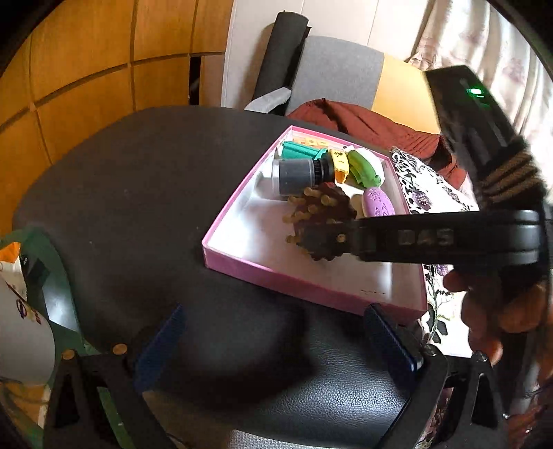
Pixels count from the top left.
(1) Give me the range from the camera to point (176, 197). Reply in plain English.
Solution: Measured from the camera, point (176, 197) is 22.4cm away.
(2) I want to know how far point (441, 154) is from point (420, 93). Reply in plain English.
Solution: Taking depth into account, point (441, 154) and point (420, 93) are 33.9cm apart.
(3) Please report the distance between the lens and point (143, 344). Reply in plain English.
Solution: Measured from the camera, point (143, 344) is 6.6cm away.
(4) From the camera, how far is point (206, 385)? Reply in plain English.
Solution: The range from the camera to point (206, 385) is 11.1cm.
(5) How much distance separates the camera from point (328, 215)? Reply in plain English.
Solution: Point (328, 215) sits 16.8cm from the camera.
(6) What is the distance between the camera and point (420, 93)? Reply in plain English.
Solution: The distance between the lens and point (420, 93) is 62.5cm.
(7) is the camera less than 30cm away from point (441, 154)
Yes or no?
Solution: no
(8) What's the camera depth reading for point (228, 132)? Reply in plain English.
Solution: Point (228, 132) is at a depth of 35.9cm.
